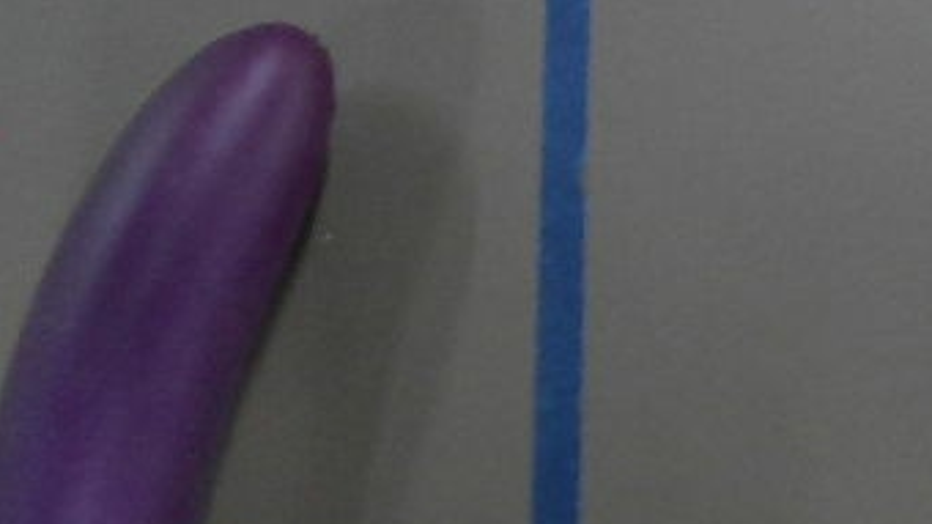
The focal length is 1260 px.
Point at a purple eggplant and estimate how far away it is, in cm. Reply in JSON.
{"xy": [152, 300], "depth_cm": 23.6}
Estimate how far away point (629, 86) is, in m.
0.273
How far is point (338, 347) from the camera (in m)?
0.266
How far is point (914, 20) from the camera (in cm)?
27.1
